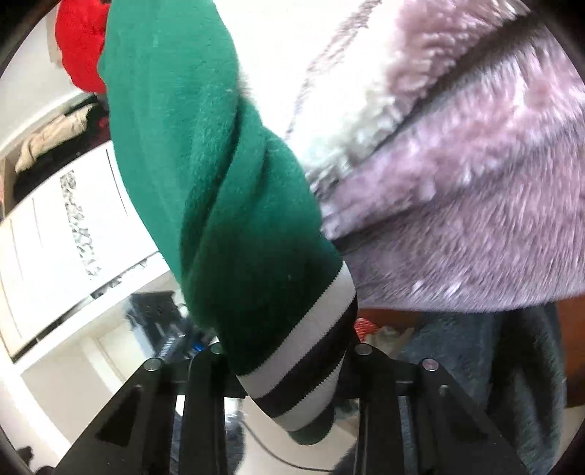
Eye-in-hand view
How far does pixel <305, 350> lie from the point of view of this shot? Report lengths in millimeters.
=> Around 65 millimeters.
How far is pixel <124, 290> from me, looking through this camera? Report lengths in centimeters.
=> Around 127.2 centimeters.
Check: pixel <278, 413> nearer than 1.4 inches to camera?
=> No.
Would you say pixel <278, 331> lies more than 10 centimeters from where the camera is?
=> No.
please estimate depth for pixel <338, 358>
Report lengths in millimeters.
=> Around 67 millimeters.
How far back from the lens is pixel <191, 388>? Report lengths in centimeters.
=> Around 5.5 centimeters.
